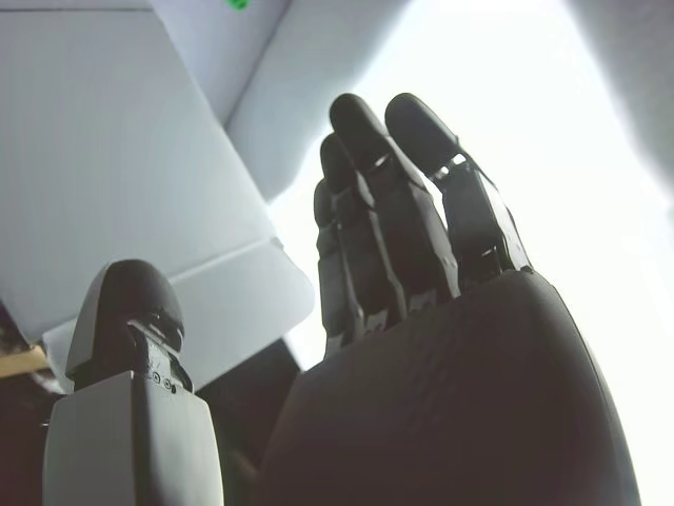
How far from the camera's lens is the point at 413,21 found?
218 millimetres

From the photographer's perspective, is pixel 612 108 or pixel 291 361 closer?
pixel 612 108

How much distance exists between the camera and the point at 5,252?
0.499ft

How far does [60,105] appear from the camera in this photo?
182 mm

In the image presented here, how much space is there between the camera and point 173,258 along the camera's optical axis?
7.64 inches

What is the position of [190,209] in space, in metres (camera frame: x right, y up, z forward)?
(-0.102, 0.036, 0.207)

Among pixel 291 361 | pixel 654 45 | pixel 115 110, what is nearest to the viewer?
pixel 654 45

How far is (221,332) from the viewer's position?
0.197 m

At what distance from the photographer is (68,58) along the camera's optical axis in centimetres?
19.0

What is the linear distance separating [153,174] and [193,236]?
42mm

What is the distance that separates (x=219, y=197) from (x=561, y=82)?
0.201 metres

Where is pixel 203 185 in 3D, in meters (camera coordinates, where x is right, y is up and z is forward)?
(-0.097, 0.052, 0.216)

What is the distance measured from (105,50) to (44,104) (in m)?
0.054

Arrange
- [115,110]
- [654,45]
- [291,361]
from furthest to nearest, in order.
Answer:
1. [291,361]
2. [115,110]
3. [654,45]

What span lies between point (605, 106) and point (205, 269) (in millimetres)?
224

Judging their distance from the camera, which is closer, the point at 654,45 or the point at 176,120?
the point at 654,45

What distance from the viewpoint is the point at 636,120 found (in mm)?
158

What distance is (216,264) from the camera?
0.678 feet

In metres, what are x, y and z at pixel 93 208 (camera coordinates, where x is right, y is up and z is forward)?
(-0.138, 0.031, 0.178)

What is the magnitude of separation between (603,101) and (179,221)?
0.756ft

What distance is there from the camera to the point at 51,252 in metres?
0.162

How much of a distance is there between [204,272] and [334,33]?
20.7 centimetres

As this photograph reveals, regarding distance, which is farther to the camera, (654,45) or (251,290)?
(251,290)
